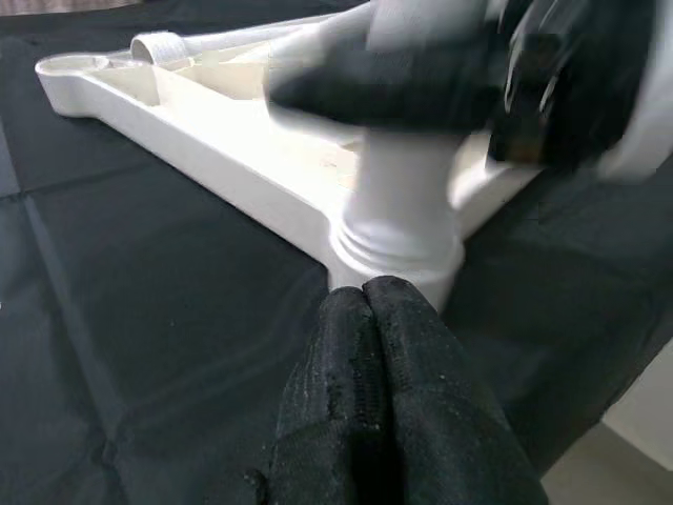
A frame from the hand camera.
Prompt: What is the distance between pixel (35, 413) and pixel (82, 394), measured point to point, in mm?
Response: About 17 mm, straight-line.

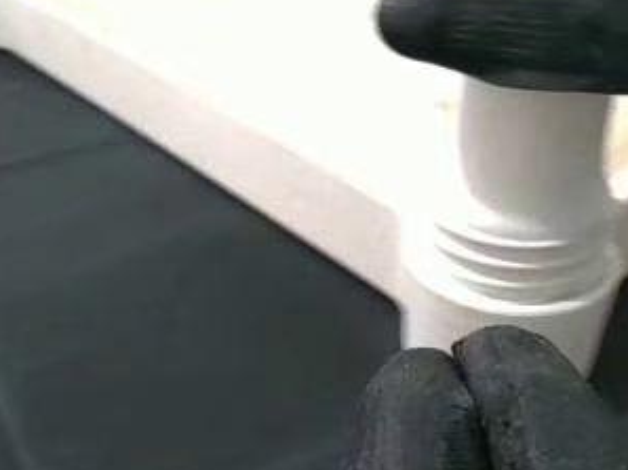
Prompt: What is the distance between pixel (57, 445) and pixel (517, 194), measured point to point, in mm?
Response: About 133 mm, straight-line.

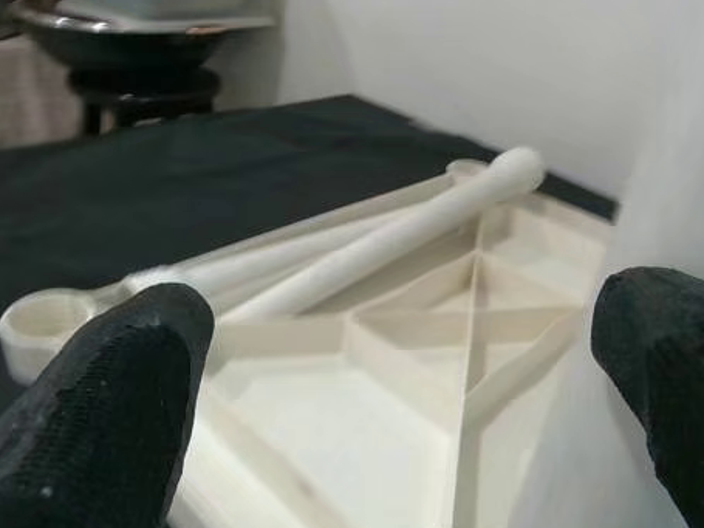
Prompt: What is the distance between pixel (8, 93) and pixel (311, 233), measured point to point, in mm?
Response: About 790 mm, straight-line.

